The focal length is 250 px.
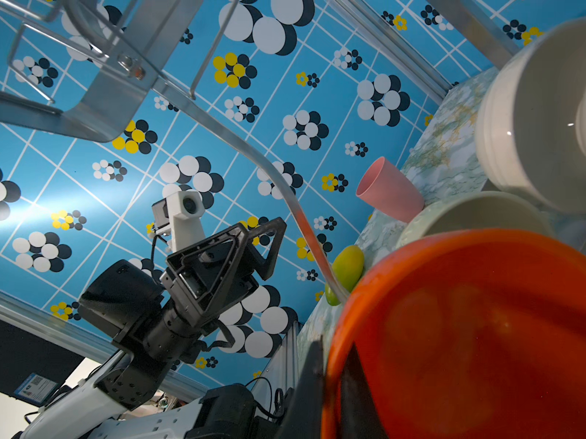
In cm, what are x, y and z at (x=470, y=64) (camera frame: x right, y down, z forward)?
(40.0, -32.7, 50.4)

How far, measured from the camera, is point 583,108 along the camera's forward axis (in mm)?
105

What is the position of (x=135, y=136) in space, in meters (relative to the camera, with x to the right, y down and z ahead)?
(-0.383, -0.192, 0.653)

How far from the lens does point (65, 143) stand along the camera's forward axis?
0.655 metres

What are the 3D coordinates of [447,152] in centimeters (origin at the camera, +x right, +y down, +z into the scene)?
(29.1, -11.8, 42.8)

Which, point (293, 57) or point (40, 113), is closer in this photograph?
point (40, 113)

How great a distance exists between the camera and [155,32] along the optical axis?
169 mm

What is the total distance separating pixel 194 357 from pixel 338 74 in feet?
2.125

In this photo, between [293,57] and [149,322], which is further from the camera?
[293,57]

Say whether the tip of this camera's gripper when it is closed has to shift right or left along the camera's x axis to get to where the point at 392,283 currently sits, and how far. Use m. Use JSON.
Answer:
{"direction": "right", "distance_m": 0.018}

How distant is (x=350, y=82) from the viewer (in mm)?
630

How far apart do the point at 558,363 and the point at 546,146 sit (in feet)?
0.398

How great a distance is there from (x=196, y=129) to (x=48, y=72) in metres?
0.328

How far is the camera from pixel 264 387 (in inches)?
25.58

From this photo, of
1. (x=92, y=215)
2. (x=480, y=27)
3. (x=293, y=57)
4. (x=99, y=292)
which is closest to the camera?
(x=480, y=27)

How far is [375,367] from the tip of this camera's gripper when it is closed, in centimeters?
3.4

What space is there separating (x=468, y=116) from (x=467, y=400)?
0.485 meters

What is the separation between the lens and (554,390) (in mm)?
90

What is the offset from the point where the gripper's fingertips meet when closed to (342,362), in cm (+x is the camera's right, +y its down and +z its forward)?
(0.3, -0.9, -2.3)

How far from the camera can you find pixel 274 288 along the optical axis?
2.363 feet

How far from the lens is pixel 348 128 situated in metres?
0.648

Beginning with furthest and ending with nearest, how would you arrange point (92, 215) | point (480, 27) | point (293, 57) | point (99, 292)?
point (92, 215) > point (293, 57) > point (99, 292) > point (480, 27)

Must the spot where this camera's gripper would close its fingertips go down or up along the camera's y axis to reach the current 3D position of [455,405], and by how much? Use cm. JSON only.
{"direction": "down", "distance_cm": 3.3}

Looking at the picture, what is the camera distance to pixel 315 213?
2.247 ft

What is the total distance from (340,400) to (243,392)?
0.423m

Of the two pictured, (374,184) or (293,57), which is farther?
(293,57)

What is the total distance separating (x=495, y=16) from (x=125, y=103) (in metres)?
0.593
